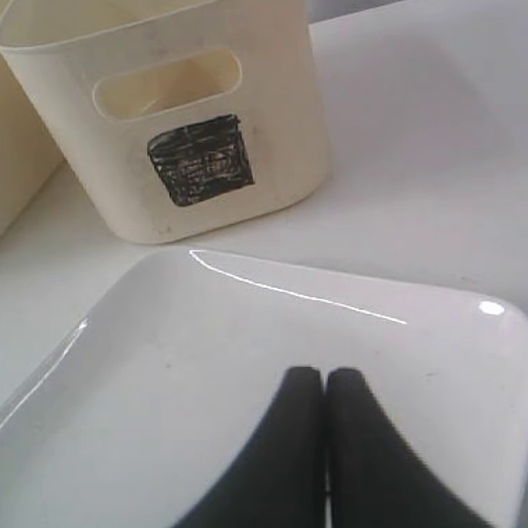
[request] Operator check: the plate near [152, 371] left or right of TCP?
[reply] Left.
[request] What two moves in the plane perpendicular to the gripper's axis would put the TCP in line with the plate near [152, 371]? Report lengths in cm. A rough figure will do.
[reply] Left 8 cm / down 13 cm.
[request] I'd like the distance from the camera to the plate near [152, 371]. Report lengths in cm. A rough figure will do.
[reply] Approx. 37 cm.
